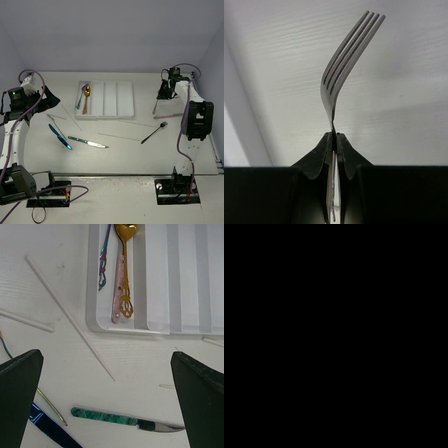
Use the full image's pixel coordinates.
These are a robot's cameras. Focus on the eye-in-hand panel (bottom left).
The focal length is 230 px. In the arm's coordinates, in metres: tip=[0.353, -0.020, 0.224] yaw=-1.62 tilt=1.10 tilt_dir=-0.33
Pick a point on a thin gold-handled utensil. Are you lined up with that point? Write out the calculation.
Thin gold-handled utensil: at (4, 346)
Going straight down, the gripper lands at: (40, 359)
Error right in the image ≈ -0.048 m
Error up in the image ≈ 0.016 m
Image right, in the arm's axes = (cos(yaw), sin(yaw)) = (cos(-1.62), sin(-1.62)) = (-0.049, -0.999)
Image up, in the arm's axes = (-sin(yaw), cos(yaw)) = (0.999, -0.049)
Move = error right · image right + error up · image up = -0.048 · (-0.049, -0.999) + 0.016 · (0.999, -0.049) = (0.018, 0.047) m
Target = tip + move = (0.353, -0.020) + (0.018, 0.047) = (0.371, 0.027) m
Length of the move = √(0.018² + 0.047²) = 0.050 m
Lined up (within 0.02 m)? 0.050 ≥ 0.02, so no
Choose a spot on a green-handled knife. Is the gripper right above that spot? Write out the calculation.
Green-handled knife: at (127, 419)
Going straight down, the gripper lands at: (40, 359)
Error right in the image ≈ 0.142 m
Error up in the image ≈ -0.095 m
Image right, in the arm's axes = (cos(yaw), sin(yaw)) = (cos(-1.62), sin(-1.62)) = (-0.049, -0.999)
Image up, in the arm's axes = (-sin(yaw), cos(yaw)) = (0.999, -0.049)
Move = error right · image right + error up · image up = 0.142 · (-0.049, -0.999) + (-0.095) · (0.999, -0.049) = (-0.102, -0.137) m
Target = tip + move = (0.353, -0.020) + (-0.102, -0.137) = (0.251, -0.157) m
Length of the move = √((-0.102)² + (-0.137)²) = 0.171 m
Lined up (within 0.02 m)? 0.171 ≥ 0.02, so no
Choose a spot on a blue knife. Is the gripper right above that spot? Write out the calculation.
Blue knife: at (46, 426)
Going straight down, the gripper lands at: (40, 359)
Error right in the image ≈ 0.014 m
Error up in the image ≈ -0.092 m
Image right, in the arm's axes = (cos(yaw), sin(yaw)) = (cos(-1.62), sin(-1.62)) = (-0.049, -0.999)
Image up, in the arm's axes = (-sin(yaw), cos(yaw)) = (0.999, -0.049)
Move = error right · image right + error up · image up = 0.014 · (-0.049, -0.999) + (-0.092) · (0.999, -0.049) = (-0.093, -0.009) m
Target = tip + move = (0.353, -0.020) + (-0.093, -0.009) = (0.260, -0.029) m
Length of the move = √((-0.093)² + (-0.009)²) = 0.093 m
Lined up (within 0.02 m)? 0.093 ≥ 0.02, so no
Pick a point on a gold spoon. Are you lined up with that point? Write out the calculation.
Gold spoon: at (124, 254)
Going straight down, the gripper lands at: (40, 359)
Error right in the image ≈ 0.123 m
Error up in the image ≈ 0.177 m
Image right, in the arm's axes = (cos(yaw), sin(yaw)) = (cos(-1.62), sin(-1.62)) = (-0.049, -0.999)
Image up, in the arm's axes = (-sin(yaw), cos(yaw)) = (0.999, -0.049)
Move = error right · image right + error up · image up = 0.123 · (-0.049, -0.999) + 0.177 · (0.999, -0.049) = (0.171, -0.132) m
Target = tip + move = (0.353, -0.020) + (0.171, -0.132) = (0.524, -0.152) m
Length of the move = √(0.171² + (-0.132)²) = 0.216 m
Lined up (within 0.02 m)? 0.216 ≥ 0.02, so no
